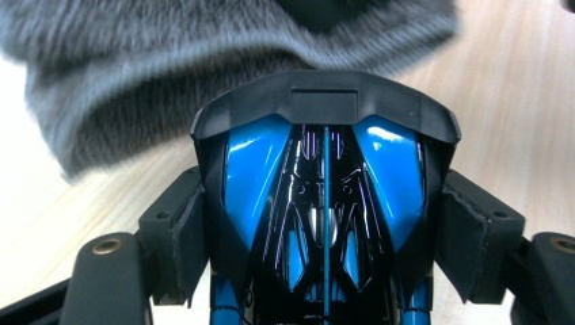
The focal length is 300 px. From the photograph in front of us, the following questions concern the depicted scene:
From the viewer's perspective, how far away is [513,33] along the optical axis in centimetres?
26.7

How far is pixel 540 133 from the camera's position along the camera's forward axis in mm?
211

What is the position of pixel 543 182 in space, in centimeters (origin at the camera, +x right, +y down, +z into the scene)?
(16.7, 1.3, 19.1)

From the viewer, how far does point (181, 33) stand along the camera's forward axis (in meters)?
0.086

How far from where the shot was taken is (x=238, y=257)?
0.074 meters

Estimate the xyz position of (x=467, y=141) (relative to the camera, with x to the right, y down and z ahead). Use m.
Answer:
(0.124, -0.015, 0.202)

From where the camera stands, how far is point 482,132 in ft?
0.682

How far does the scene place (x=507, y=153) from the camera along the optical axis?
200 mm

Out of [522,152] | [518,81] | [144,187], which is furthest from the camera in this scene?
[518,81]

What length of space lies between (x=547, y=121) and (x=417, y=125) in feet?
0.715

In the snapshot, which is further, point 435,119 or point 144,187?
point 144,187

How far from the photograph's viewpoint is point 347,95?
0.070m

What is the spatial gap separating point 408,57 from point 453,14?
0.066 ft

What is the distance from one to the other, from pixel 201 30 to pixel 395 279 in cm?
8.8

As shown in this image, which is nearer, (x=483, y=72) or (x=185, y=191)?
(x=185, y=191)

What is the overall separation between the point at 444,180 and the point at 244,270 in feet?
0.187

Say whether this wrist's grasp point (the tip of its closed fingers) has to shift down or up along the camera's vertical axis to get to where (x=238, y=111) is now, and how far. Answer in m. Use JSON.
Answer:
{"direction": "up", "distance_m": 0.020}

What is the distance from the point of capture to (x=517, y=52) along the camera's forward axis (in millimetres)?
254

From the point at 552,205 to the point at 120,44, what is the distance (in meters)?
0.244

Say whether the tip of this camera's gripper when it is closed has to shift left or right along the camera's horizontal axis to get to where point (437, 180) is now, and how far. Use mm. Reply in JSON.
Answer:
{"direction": "right", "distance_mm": 29}

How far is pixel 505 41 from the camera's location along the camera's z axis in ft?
0.853

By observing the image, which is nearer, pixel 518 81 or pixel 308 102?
pixel 308 102

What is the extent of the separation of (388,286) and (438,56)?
231 mm

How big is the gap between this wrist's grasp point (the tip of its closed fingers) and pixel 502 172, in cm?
15.4

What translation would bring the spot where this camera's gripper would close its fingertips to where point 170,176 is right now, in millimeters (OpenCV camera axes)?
(-80, 1, 63)

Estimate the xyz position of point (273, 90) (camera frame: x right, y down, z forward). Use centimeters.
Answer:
(-0.4, -1.8, 7.2)

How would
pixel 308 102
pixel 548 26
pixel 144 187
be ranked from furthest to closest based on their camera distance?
pixel 548 26 → pixel 144 187 → pixel 308 102
